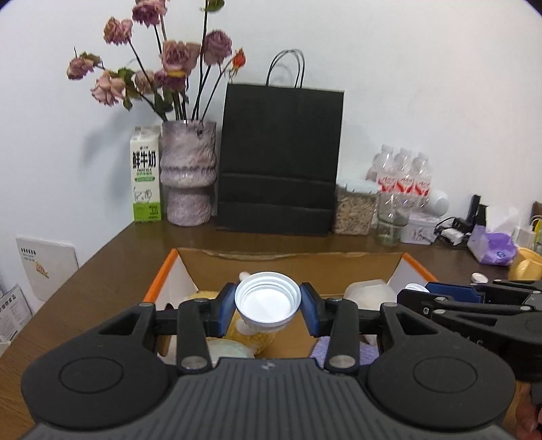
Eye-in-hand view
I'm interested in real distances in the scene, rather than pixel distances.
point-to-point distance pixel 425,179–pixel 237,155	20.1 inches.
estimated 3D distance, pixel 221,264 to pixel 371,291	7.7 inches.
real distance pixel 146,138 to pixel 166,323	21.5 inches.
